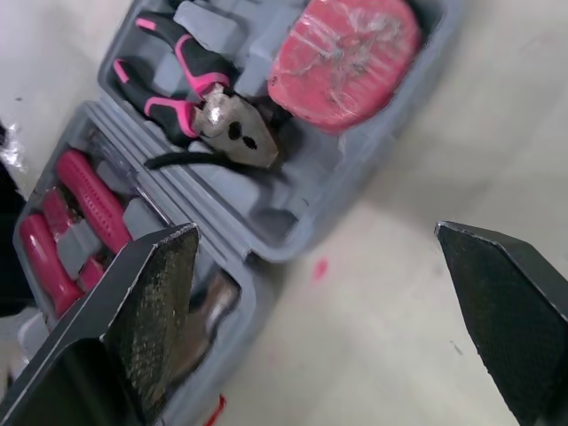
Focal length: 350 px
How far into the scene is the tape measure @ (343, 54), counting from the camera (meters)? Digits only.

0.133

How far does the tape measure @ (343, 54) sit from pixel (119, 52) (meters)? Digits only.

0.168

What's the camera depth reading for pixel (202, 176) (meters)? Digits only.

0.172

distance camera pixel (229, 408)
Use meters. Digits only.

0.161

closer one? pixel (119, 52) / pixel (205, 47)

pixel (205, 47)

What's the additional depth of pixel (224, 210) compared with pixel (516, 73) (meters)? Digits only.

0.041

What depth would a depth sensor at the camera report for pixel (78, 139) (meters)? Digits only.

0.242

